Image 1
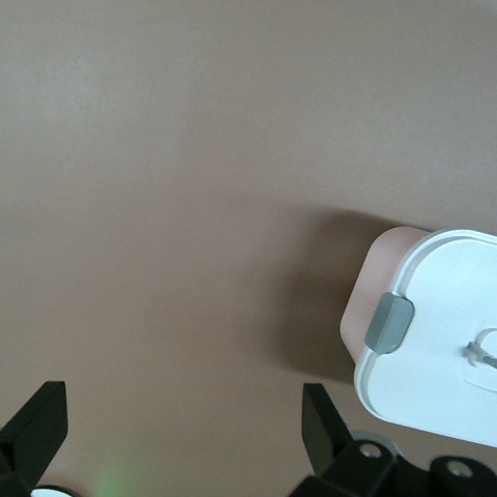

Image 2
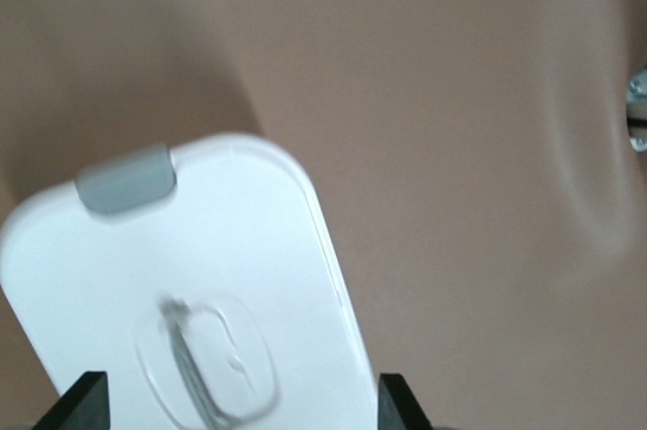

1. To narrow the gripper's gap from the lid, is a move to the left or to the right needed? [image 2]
Left
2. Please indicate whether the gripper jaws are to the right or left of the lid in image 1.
Left
